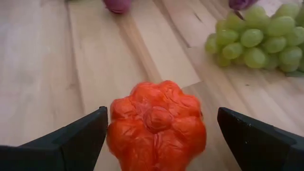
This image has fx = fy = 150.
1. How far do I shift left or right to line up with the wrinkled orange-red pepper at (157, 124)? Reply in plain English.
6 millimetres to the left to line up with the wrinkled orange-red pepper at (157, 124).
